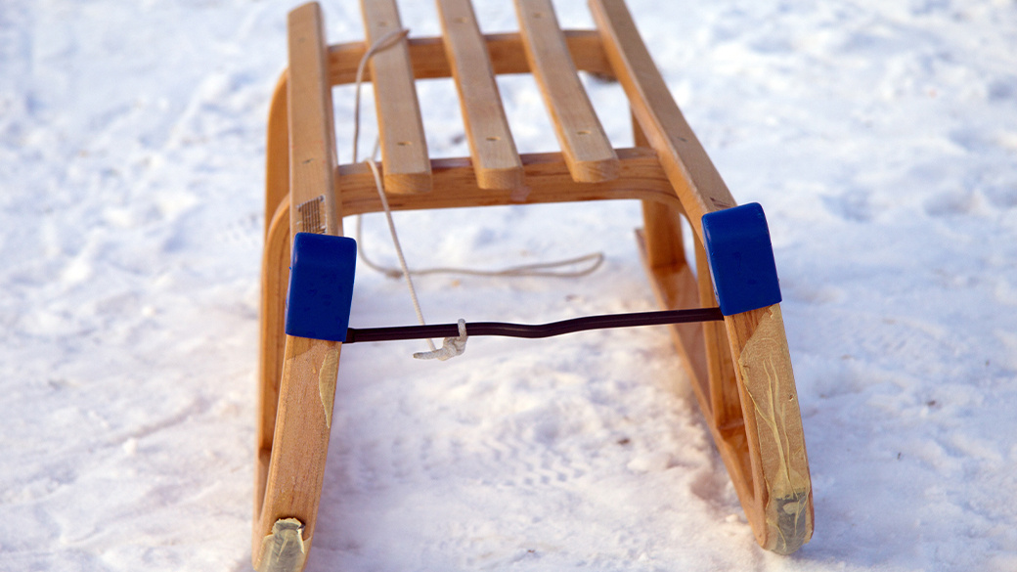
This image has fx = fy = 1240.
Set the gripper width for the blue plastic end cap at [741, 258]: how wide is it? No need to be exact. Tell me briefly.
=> Roughly 48 millimetres.
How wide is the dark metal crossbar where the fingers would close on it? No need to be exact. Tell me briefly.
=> Best guess: 10 millimetres.
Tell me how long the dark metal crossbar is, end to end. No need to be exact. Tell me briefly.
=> Around 294 millimetres, longest side.
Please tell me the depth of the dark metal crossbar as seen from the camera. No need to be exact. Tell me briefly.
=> 972 millimetres or so.
